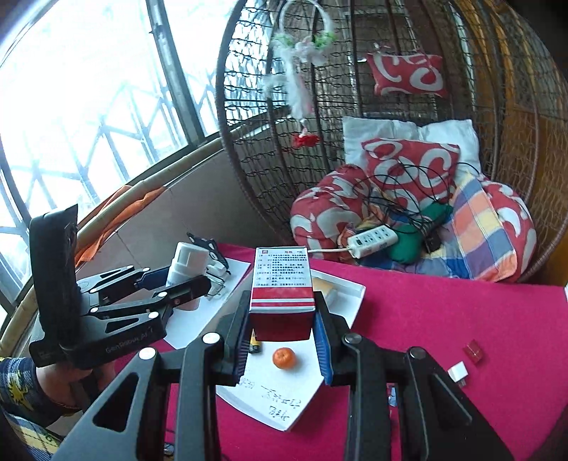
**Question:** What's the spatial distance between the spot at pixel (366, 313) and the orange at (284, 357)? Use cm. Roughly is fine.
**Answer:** 18 cm or so.

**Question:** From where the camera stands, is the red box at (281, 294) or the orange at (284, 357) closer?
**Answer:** The red box, by the look of it.

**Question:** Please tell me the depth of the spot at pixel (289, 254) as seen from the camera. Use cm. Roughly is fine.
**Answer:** I'd estimate 12 cm.

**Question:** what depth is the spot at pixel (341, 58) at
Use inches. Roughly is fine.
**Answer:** About 24 in from the camera.

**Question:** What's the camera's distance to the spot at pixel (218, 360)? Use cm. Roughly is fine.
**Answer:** Around 7 cm.

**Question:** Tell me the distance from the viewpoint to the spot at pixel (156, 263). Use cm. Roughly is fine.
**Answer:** 53 cm from the camera.

